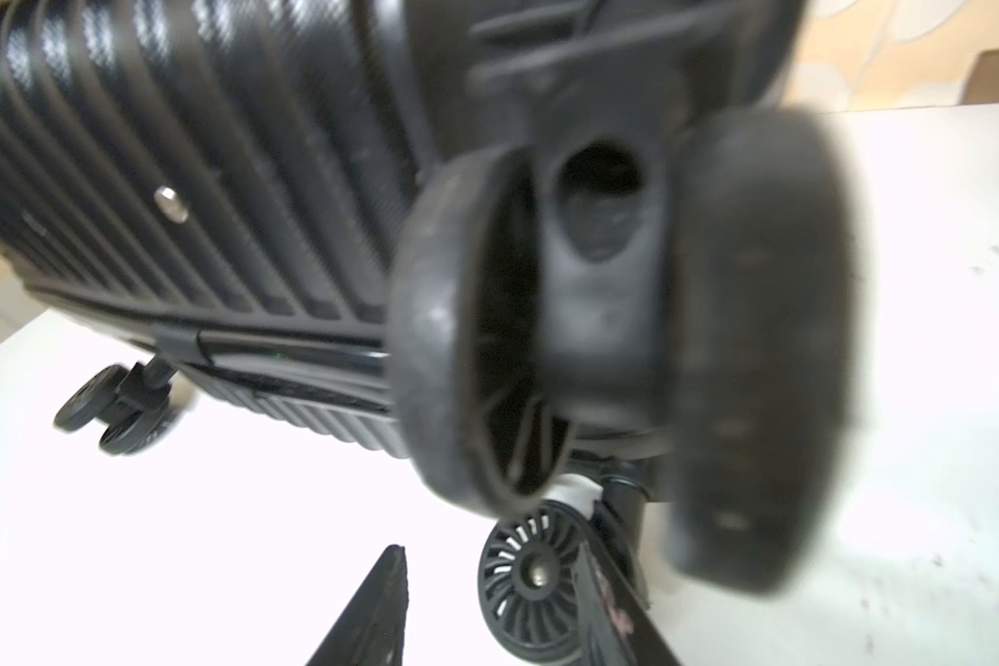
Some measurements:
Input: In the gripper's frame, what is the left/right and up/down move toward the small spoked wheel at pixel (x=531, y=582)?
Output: Approximately 1.6 centimetres right and 6.3 centimetres down.
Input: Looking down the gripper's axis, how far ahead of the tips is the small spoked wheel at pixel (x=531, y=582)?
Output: Around 4.1 centimetres to go.
